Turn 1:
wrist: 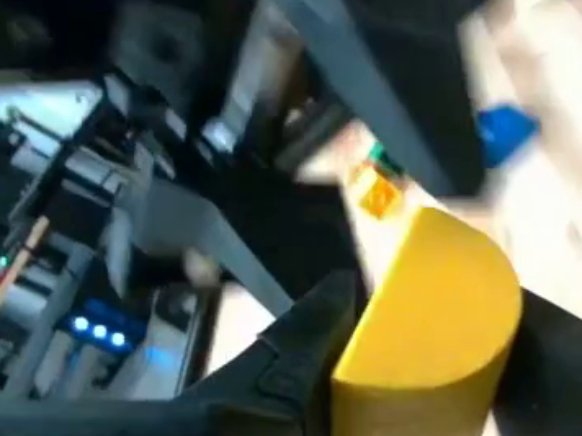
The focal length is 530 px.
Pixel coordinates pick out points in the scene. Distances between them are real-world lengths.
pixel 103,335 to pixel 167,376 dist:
86.1 cm
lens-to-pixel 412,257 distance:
8.6 cm
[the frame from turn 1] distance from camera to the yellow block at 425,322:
7.6 cm
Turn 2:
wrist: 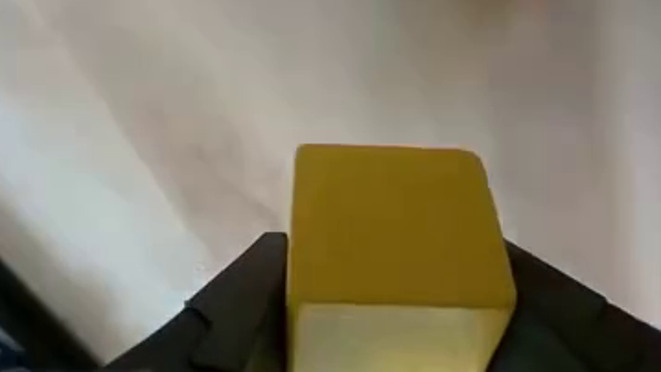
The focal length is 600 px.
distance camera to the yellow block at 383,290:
7.4 cm
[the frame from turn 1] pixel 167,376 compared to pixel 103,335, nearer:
pixel 167,376
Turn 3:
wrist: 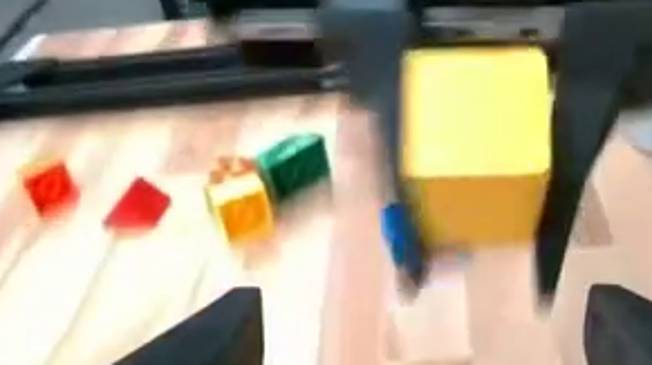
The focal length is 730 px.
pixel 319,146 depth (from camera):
49.7 cm
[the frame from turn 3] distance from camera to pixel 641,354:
8.6 cm
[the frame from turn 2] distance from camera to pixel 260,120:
15.8 cm
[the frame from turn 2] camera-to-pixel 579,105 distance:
13.9 cm
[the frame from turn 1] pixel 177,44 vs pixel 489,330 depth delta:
6.9 cm
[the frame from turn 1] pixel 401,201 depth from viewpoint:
43.4 cm
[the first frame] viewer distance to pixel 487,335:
7.4 cm
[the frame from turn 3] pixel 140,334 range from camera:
41.1 cm
